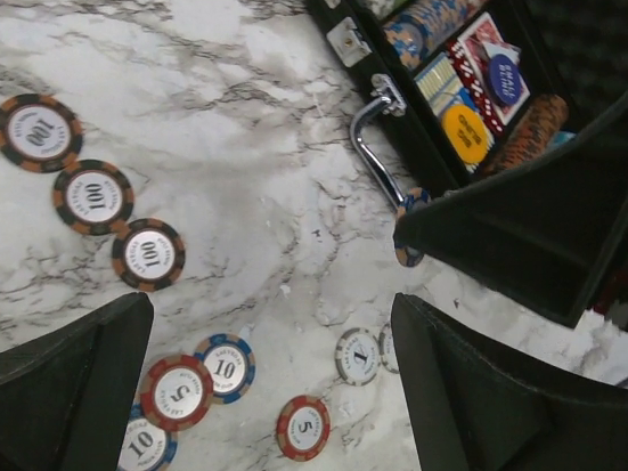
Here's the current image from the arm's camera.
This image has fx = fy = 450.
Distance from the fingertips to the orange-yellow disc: 271 millimetres.
